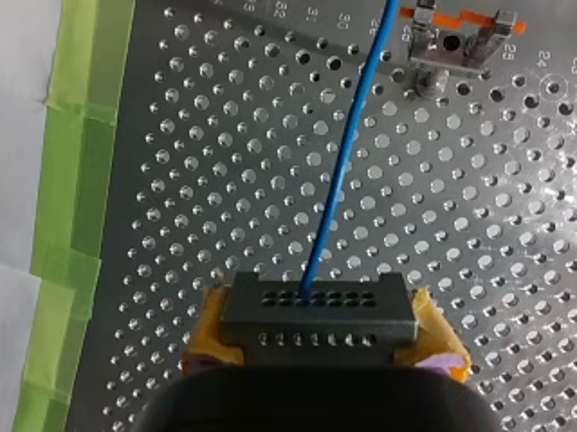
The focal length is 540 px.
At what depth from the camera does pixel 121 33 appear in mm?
362

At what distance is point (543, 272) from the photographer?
331mm

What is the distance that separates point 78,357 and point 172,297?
8.7 centimetres

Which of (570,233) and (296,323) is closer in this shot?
(296,323)

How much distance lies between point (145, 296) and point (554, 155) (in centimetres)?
28.2

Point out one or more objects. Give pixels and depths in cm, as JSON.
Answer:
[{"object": "grey connector", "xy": [320, 306], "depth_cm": 11.9}, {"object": "orange-tipped clip", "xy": [444, 56], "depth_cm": 21.1}]

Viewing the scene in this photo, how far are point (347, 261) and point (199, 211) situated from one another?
105 mm

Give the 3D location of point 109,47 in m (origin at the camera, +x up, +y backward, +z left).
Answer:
(0.110, -0.364, 0.117)

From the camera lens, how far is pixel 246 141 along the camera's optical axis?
355 mm

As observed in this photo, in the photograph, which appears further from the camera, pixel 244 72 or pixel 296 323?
pixel 244 72

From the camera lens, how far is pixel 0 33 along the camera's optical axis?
14.91 inches

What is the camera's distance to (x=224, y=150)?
1.177ft

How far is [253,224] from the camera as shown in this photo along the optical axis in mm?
364

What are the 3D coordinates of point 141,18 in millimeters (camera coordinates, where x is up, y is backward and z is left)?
(127, -358, 94)

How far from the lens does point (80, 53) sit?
1.209 ft

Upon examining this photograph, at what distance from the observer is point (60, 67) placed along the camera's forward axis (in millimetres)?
372

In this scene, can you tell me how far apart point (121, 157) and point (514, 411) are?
1.014ft

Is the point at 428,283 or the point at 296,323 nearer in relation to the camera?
the point at 296,323
